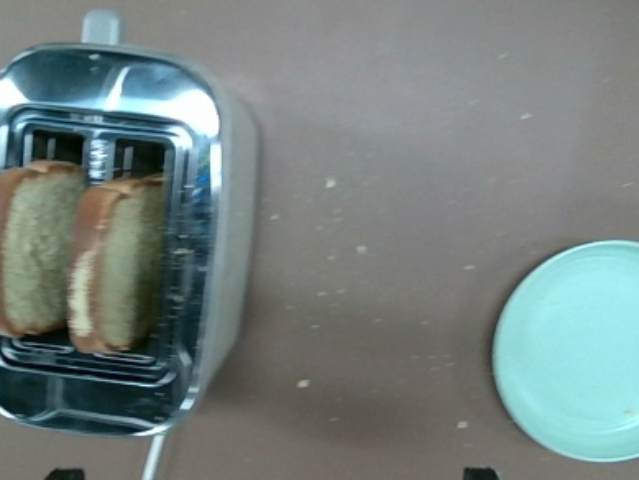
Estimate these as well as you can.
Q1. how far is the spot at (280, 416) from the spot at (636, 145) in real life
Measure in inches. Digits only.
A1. 15.8

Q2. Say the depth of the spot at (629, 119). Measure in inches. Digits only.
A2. 21.9

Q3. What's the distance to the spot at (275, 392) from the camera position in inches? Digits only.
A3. 23.1

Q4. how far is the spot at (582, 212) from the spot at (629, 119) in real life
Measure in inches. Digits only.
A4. 3.6

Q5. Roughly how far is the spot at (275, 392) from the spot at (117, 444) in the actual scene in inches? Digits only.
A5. 6.2

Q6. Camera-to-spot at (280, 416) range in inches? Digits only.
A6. 23.2

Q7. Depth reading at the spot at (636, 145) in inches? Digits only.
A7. 22.0

